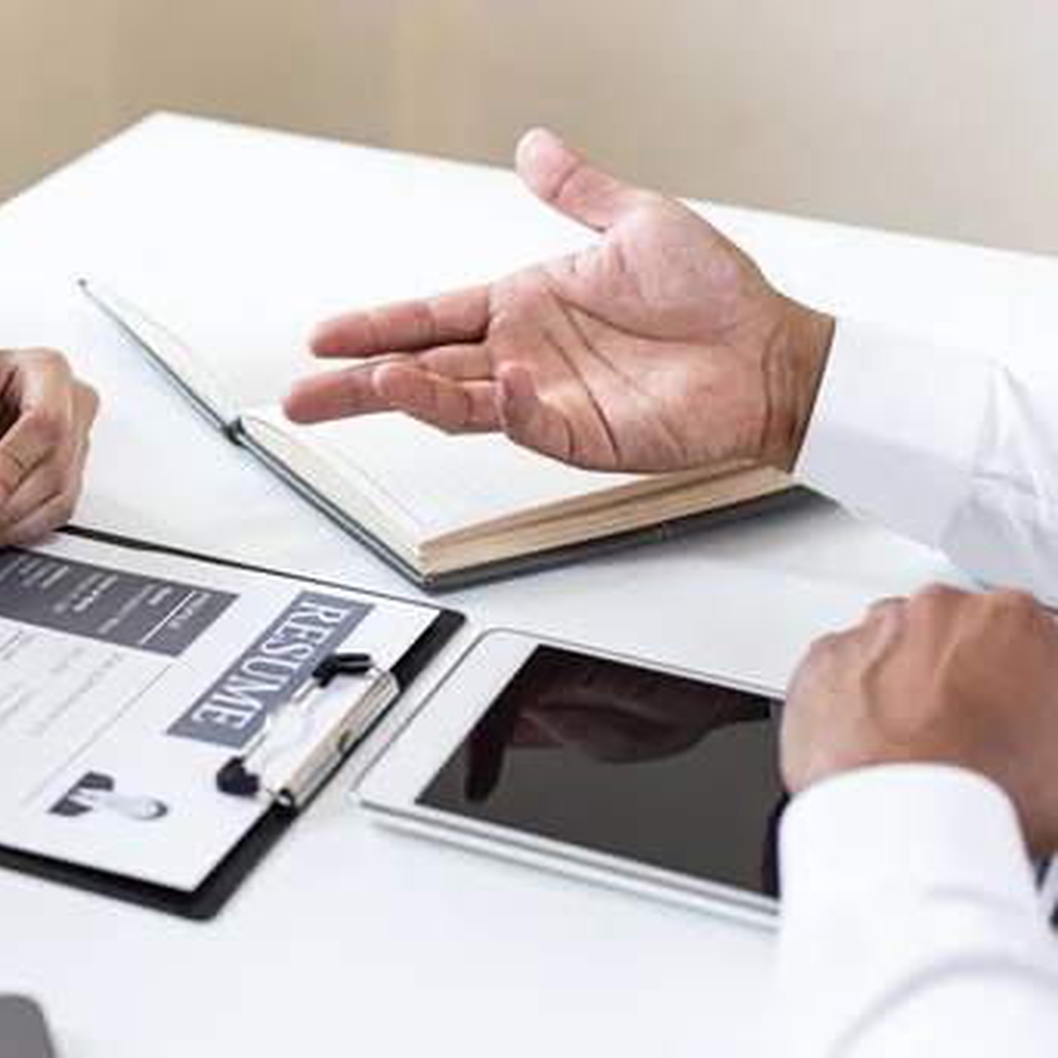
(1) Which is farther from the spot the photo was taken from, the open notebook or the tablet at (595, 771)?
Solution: the open notebook
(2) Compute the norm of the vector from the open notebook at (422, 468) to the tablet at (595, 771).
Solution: 20.3 centimeters
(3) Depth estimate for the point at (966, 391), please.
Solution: 117.2 centimeters
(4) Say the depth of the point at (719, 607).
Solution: 111.6 centimeters
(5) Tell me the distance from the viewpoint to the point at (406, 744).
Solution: 102.5 centimeters
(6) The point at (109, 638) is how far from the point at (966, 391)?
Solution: 32.4 centimeters
